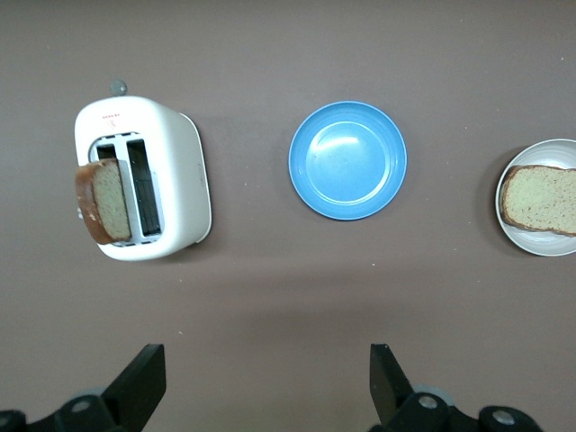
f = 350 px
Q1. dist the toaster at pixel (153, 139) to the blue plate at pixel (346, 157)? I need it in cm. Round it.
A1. 31 cm

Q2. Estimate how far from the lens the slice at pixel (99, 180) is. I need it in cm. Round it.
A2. 41 cm

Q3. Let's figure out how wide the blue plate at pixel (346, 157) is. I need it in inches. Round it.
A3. 8 in

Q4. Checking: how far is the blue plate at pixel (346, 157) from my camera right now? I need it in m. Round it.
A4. 0.60 m

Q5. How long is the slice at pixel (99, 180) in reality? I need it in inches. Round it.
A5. 4 in

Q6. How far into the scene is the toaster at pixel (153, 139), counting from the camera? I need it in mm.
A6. 458 mm

